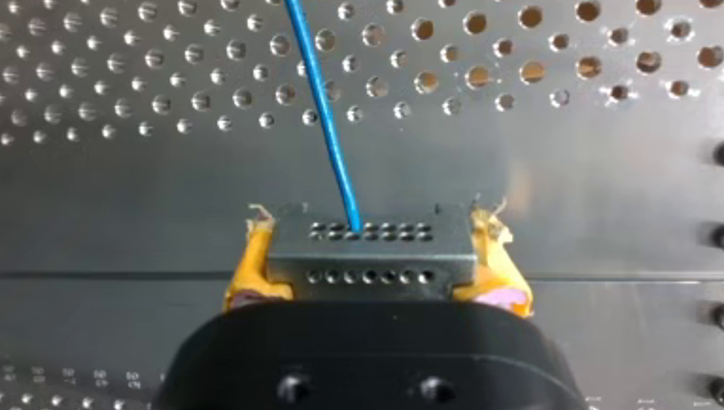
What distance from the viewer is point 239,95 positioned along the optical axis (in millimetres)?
248

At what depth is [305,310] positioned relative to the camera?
8.1 centimetres

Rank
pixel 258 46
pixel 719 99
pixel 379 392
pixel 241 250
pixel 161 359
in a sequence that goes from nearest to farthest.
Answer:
pixel 379 392
pixel 719 99
pixel 258 46
pixel 241 250
pixel 161 359

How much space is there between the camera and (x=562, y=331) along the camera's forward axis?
0.752ft

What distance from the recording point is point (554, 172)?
0.717ft

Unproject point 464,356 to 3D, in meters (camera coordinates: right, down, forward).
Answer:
(0.013, 0.020, 0.074)

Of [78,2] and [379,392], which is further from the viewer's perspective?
[78,2]

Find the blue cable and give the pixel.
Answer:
(324,108)

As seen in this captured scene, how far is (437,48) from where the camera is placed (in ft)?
0.725

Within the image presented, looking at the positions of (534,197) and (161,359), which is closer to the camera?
(534,197)

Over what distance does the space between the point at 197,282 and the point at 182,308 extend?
1.7cm

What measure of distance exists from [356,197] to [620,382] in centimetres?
13.1

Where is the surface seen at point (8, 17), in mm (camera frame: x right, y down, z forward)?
(-166, -88, 269)

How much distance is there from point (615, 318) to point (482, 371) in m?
0.174

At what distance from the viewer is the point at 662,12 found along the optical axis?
0.199m

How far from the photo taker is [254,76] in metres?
0.243

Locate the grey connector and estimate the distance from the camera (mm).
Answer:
(367, 259), 119 mm

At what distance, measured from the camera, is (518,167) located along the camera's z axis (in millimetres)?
221

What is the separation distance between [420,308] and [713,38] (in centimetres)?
17.8
